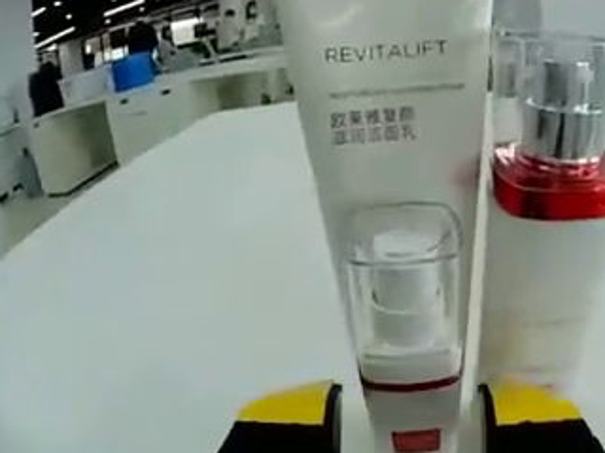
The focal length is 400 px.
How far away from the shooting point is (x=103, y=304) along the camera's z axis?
32.0cm

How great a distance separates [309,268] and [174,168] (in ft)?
1.307

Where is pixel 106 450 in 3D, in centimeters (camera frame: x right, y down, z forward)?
(-12.3, 12.6, 18.6)

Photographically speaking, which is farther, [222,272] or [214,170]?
[214,170]

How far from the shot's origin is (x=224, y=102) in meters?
2.861

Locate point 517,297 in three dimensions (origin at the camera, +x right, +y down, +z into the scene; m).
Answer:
(0.058, 0.021, 0.098)

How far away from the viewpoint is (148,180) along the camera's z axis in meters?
0.600

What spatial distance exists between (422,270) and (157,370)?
217mm

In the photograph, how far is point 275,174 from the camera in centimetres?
54.7

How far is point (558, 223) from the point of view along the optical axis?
0.084 meters

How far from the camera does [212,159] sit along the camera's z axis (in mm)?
654

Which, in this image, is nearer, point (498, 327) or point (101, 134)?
point (498, 327)

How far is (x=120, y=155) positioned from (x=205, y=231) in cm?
267.5

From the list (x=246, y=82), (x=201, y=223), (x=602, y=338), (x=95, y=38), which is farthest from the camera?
(x=95, y=38)

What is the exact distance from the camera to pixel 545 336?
99 mm

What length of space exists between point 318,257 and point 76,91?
3.339 m

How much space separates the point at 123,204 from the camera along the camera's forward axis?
20.59 inches

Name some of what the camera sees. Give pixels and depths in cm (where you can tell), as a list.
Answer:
- small pump bottle (407, 342): 9.3 cm
- red-collared bottle (560, 219): 8.3 cm
- REVITALIFT tube (384, 97)
